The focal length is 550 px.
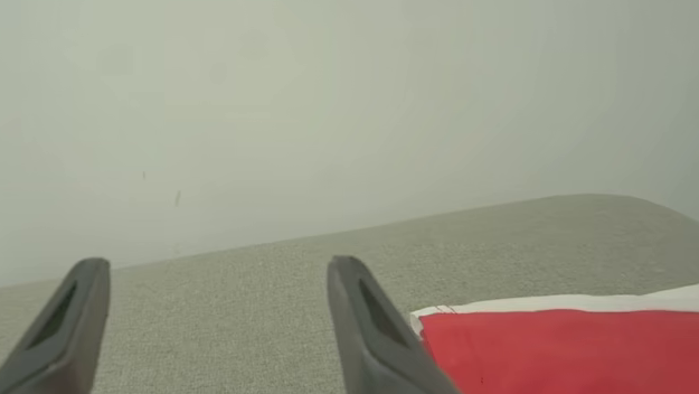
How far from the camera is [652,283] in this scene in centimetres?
38.3

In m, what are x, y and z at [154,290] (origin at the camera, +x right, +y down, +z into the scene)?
(-0.148, 0.072, 0.398)

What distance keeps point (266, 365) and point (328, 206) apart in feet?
1.125

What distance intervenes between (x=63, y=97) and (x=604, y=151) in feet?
1.978

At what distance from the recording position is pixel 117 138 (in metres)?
0.560

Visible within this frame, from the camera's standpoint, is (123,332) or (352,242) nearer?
(123,332)

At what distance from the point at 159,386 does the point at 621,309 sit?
236mm

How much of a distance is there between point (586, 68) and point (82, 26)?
53.1 cm

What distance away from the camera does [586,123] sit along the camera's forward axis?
667 mm

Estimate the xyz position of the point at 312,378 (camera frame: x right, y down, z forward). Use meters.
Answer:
(-0.021, 0.100, 0.299)

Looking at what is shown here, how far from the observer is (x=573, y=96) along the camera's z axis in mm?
652

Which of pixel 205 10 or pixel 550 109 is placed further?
pixel 550 109

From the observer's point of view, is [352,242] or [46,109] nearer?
[352,242]

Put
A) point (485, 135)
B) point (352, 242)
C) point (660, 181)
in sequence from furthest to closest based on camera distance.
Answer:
point (660, 181) > point (485, 135) > point (352, 242)

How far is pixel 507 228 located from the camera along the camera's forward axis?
0.462 m

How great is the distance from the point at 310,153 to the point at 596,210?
0.905 feet

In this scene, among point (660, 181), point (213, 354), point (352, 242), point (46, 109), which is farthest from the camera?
point (660, 181)

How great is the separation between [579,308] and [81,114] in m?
0.491

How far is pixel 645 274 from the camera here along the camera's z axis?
0.394m

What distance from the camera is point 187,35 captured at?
539mm

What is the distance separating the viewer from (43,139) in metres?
0.542

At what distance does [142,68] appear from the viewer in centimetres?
54.1

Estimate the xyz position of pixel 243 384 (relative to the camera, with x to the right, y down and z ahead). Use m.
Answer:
(-0.059, 0.104, 0.296)
